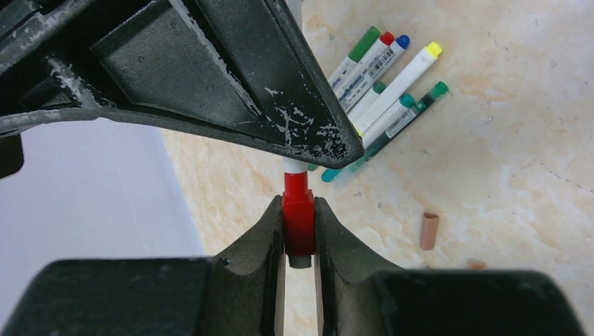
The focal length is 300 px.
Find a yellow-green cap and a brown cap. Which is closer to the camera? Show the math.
Yellow-green cap: pixel (433, 48), depth ~ 21.7 cm
Brown cap: pixel (429, 218), depth ~ 24.9 cm
Compare the depths: 21.7 < 24.9
Closer: yellow-green cap
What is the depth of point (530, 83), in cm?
19.2
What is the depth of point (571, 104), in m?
0.181
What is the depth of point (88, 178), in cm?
51.8
